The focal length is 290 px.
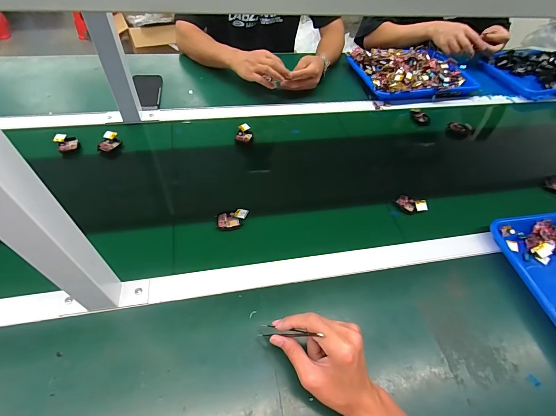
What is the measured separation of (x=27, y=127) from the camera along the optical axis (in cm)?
56.8

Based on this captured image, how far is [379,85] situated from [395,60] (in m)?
0.133

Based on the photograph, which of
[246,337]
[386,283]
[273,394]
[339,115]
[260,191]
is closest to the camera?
[273,394]

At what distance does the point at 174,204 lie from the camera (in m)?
0.998

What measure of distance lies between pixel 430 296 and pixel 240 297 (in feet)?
0.987

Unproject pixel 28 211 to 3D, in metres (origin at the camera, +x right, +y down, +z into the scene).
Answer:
(-0.212, 0.003, 0.245)

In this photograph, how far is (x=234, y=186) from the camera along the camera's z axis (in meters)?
1.166

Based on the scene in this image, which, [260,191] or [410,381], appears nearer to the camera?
[410,381]

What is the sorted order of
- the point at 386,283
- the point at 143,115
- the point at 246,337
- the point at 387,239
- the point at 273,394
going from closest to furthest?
the point at 273,394
the point at 246,337
the point at 386,283
the point at 387,239
the point at 143,115

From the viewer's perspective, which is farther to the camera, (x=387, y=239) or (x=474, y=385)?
(x=387, y=239)

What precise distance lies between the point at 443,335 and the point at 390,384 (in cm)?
11.7

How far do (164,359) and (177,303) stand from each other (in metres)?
0.074

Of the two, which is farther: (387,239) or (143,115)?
(143,115)

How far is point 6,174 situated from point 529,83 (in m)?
1.267

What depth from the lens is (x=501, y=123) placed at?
2.187 metres

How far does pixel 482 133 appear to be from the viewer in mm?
2360

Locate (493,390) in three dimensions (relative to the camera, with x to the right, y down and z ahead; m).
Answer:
(0.289, 0.246, 0.404)

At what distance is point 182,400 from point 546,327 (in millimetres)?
550

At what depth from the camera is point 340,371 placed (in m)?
0.316

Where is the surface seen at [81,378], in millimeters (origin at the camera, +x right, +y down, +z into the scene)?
(-247, 215, 364)

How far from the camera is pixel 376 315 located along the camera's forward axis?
0.455 meters

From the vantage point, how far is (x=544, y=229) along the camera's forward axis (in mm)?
543

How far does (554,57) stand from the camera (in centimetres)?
98.6
